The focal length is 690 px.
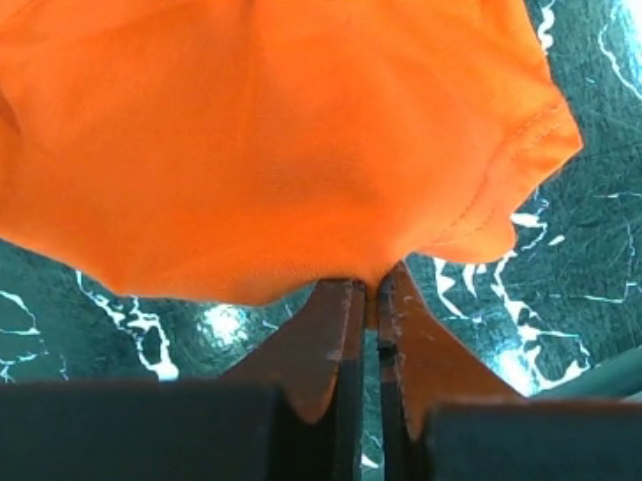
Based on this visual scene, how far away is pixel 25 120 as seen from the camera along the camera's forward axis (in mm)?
195

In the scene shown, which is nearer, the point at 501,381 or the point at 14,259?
the point at 501,381

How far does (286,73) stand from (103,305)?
0.371 feet

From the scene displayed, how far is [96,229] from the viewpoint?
7.52 inches

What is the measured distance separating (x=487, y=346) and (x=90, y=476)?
0.224 ft

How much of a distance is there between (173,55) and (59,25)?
0.108 ft

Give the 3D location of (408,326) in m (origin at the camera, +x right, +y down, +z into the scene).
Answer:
(0.013, 0.013, 0.102)

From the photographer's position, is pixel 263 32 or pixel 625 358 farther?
pixel 625 358

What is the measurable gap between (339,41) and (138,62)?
5.7 cm

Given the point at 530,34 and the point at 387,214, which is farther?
the point at 530,34

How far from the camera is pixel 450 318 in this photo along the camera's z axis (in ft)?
0.34

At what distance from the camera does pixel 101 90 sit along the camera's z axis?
0.632 ft

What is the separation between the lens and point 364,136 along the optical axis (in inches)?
6.48

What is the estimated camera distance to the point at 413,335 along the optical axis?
9.8cm

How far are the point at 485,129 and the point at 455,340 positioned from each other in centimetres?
9.5

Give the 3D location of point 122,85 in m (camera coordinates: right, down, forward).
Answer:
(-0.054, -0.043, 0.192)

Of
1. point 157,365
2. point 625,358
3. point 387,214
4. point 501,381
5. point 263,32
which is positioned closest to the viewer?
point 501,381

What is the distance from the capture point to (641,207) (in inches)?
9.94

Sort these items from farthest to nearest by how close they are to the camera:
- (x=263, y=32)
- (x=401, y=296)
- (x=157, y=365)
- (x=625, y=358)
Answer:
(x=625, y=358)
(x=157, y=365)
(x=263, y=32)
(x=401, y=296)

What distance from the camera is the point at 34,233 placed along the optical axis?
0.640 feet

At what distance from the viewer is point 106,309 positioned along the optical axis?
243 millimetres

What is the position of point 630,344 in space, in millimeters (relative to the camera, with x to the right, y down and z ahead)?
(128, 43, 278)

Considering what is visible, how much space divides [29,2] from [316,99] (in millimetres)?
87
